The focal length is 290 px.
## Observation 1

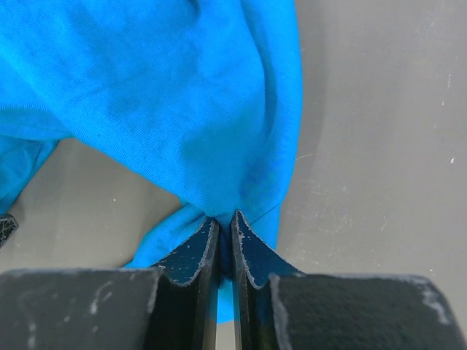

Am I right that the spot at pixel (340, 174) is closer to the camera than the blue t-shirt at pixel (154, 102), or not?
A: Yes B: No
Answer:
B: No
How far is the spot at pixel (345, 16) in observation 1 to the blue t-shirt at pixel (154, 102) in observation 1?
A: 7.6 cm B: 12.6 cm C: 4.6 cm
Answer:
B: 12.6 cm
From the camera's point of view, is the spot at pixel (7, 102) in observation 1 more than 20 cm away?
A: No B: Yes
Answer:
A: No
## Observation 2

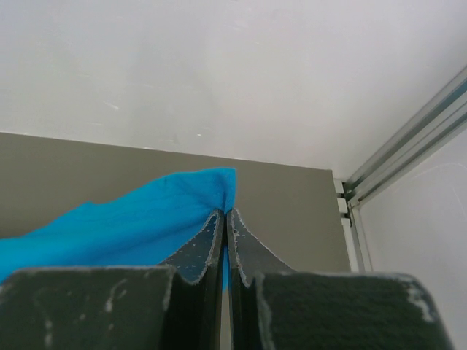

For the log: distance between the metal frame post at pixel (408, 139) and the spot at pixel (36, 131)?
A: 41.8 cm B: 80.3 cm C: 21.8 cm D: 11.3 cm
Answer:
A: 41.8 cm
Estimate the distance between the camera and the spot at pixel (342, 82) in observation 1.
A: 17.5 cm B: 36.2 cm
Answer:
A: 17.5 cm
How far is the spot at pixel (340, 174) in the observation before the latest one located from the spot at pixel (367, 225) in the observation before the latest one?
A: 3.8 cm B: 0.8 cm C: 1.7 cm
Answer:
A: 3.8 cm
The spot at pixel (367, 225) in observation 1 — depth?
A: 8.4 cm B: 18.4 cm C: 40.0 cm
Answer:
B: 18.4 cm
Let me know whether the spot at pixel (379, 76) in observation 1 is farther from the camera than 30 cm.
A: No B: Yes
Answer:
A: No
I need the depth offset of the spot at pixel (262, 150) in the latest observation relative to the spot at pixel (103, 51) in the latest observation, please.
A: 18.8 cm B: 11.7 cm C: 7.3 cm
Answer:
B: 11.7 cm
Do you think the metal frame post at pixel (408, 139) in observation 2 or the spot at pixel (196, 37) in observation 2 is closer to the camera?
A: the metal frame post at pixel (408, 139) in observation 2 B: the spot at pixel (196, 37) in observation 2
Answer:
B: the spot at pixel (196, 37) in observation 2
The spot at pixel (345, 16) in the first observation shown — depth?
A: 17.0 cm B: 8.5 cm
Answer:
A: 17.0 cm
